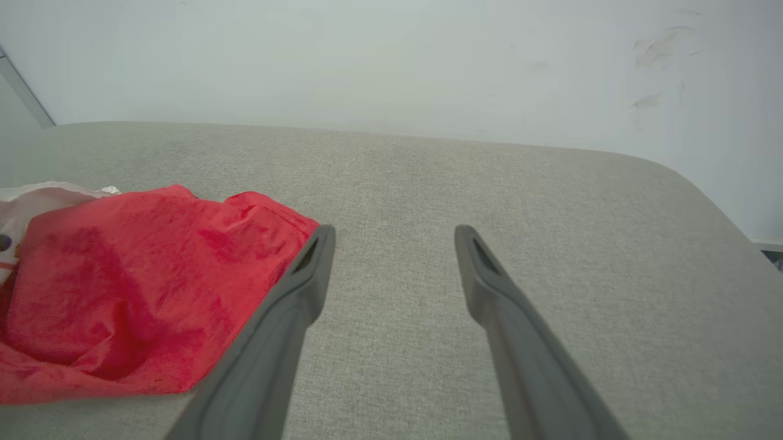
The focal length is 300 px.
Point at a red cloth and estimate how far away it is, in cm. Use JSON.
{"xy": [150, 269], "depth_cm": 19.7}
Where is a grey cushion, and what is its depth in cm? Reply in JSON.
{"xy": [648, 282], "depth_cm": 23.9}
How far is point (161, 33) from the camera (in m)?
0.575
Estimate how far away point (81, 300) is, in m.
0.183
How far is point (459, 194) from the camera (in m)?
0.318
